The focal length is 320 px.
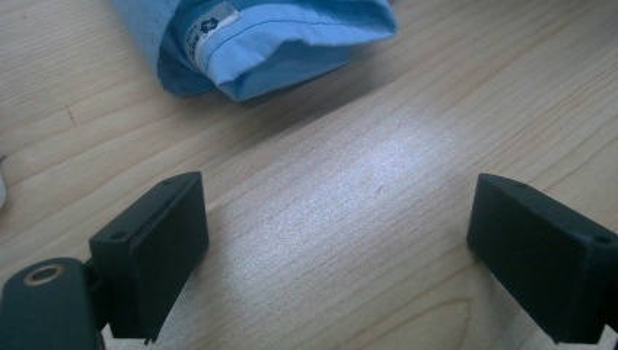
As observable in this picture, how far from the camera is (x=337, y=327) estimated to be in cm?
9.1

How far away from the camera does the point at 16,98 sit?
0.13 m

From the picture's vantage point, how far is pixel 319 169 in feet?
0.37

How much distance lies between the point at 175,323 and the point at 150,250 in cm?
4.0

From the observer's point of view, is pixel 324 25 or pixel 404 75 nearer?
pixel 324 25

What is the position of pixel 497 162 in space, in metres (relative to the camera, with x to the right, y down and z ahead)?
(0.068, -0.005, 0.114)

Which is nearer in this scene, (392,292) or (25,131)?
(392,292)

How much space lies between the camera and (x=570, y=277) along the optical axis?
60 millimetres

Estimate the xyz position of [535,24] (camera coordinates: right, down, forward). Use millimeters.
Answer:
(107, -71, 148)

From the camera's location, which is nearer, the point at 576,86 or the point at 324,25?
the point at 324,25

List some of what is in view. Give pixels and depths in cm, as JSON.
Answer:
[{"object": "white label", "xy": [212, 18], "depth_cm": 10.3}]

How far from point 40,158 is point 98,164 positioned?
2.3cm

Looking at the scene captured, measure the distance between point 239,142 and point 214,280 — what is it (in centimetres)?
5.0

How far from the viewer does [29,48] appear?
0.465 ft

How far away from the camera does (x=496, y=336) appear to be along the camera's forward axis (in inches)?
3.50

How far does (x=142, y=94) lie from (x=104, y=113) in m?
0.02

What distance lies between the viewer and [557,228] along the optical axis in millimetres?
62

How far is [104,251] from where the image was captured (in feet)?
0.19
